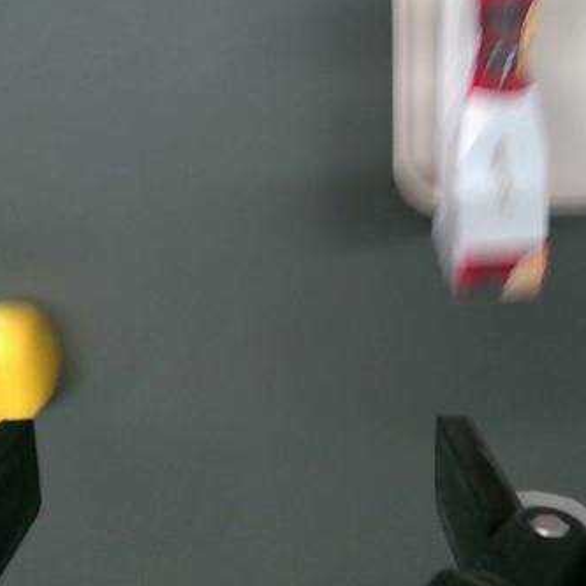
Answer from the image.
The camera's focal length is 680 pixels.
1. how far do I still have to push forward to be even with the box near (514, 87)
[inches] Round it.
6 inches along the approach axis.
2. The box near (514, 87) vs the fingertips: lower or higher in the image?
The box near (514, 87) is higher in the image.
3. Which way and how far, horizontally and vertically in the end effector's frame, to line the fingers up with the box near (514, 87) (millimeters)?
To center the box near (514, 87) on the tool axis, the gripper moves 112 millimeters to the right and 79 millimeters up.
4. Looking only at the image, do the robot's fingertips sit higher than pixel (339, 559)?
Yes.
